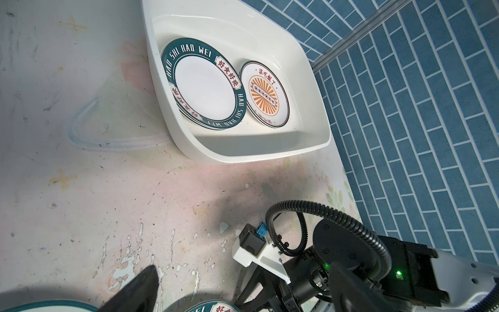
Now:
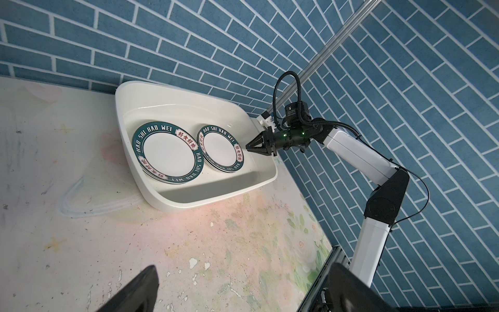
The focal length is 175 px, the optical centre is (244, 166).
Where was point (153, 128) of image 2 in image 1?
[188, 48]
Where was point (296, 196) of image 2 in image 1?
[338, 169]
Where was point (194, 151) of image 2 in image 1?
[236, 91]
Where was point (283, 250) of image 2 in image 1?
hidden
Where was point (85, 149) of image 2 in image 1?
[101, 60]
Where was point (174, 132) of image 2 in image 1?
[213, 60]
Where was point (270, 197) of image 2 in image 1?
[312, 165]
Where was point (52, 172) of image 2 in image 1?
[57, 83]
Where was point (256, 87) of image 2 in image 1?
[324, 15]
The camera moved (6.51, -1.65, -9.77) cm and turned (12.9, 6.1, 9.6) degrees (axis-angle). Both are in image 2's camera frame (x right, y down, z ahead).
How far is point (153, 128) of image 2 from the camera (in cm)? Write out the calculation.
Match in image 1: (188, 48)
Lens distortion: small, but non-square pixels can throw off triangulation
Depth by eye: about 45.3 cm
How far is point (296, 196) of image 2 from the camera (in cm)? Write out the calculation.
Match in image 1: (338, 169)
Lens distortion: small
Corrected for the turn = (338, 169) rotated by (-12.9, -6.1, -9.6) degrees = (319, 194)
Parallax in x = 319 - 296 = 23 px
Pixels from centre = 319 - 244 = 75 px
Depth = (focal length * move right - pixels from centre * move ahead) / parallax = (175 * 6.51 - 75 * (-9.77)) / 23 = (1139.25 - (-732.75)) / 23 = 1872 / 23 = 81.4 cm
